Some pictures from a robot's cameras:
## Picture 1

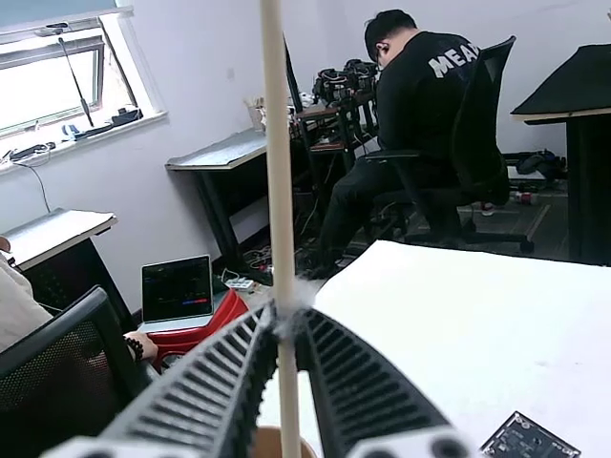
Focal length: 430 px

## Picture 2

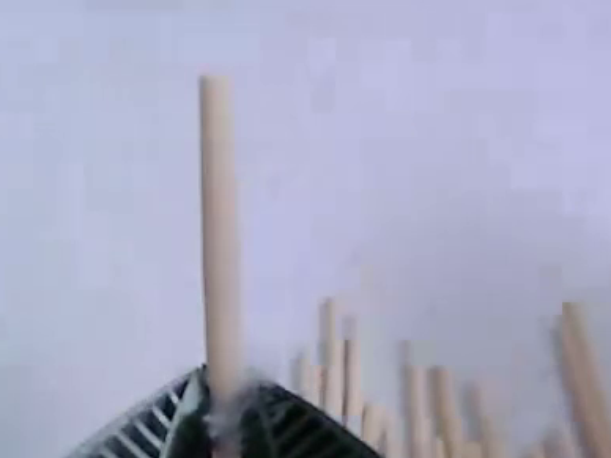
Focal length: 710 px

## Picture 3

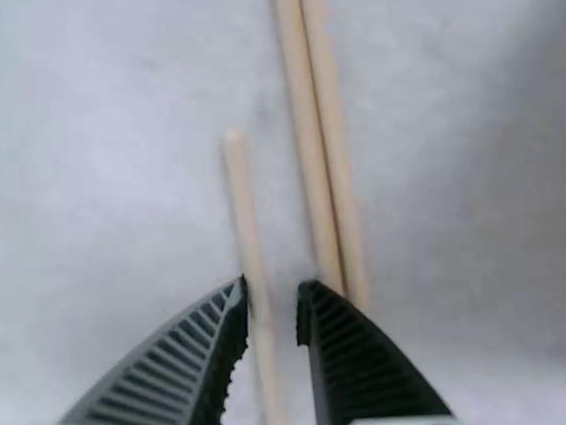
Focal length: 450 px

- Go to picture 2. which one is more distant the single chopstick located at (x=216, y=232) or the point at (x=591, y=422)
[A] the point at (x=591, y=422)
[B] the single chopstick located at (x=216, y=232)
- [A] the point at (x=591, y=422)
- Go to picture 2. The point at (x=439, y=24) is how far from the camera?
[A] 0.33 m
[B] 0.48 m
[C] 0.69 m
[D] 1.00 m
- [A] 0.33 m
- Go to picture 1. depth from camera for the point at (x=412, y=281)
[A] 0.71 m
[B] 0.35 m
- [A] 0.71 m
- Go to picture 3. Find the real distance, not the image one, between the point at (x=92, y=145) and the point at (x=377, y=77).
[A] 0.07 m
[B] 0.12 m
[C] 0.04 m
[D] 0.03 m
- [A] 0.07 m
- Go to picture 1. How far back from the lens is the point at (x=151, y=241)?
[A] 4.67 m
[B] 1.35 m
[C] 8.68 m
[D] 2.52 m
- [D] 2.52 m
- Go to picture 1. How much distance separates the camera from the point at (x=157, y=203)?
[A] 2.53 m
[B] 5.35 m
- [A] 2.53 m
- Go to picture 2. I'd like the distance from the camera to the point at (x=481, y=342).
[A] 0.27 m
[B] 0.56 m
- [A] 0.27 m
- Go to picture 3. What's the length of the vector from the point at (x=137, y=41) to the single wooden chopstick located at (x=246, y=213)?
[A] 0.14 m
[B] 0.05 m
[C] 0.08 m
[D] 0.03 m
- [B] 0.05 m
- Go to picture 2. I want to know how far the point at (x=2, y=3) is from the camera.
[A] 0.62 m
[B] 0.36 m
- [B] 0.36 m
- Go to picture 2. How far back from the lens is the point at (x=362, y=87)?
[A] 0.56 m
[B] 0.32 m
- [B] 0.32 m
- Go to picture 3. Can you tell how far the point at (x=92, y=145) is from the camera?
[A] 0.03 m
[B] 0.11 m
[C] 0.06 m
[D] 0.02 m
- [B] 0.11 m
